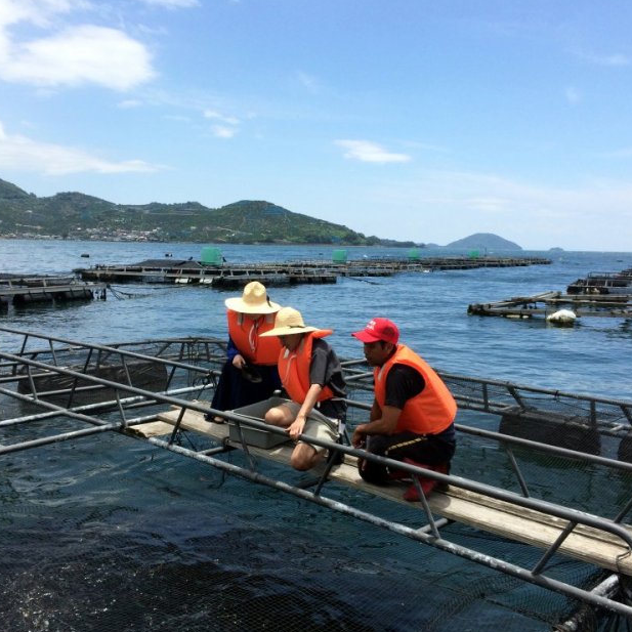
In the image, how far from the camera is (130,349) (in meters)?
19.1

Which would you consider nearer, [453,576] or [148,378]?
[453,576]

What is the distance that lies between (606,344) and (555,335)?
3286 mm

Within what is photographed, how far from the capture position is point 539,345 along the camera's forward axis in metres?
32.7

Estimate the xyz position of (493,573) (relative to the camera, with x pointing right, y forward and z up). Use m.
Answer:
(2.14, 7.20, -3.11)

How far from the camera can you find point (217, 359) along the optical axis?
15.2 metres

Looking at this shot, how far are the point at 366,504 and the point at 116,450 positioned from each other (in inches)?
192

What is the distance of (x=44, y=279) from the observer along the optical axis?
163ft

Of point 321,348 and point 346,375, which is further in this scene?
point 346,375

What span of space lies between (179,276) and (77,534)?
6271 centimetres

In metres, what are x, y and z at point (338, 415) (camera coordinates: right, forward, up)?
(0.28, 7.27, -1.21)

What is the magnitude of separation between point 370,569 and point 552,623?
209 centimetres

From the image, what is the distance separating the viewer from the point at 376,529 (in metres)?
8.27

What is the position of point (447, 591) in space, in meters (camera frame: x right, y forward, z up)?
(1.47, 6.69, -3.10)

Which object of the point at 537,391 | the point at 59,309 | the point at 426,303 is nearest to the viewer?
the point at 537,391

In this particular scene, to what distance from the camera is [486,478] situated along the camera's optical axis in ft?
32.5

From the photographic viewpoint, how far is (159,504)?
860 cm

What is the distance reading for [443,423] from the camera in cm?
592

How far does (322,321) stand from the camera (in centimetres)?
4472

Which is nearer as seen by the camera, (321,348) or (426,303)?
(321,348)

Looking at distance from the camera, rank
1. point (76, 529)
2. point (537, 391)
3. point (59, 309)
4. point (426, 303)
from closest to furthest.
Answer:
point (76, 529), point (537, 391), point (59, 309), point (426, 303)

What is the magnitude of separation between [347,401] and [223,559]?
2.39 metres

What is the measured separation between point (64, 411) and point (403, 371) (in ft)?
17.9
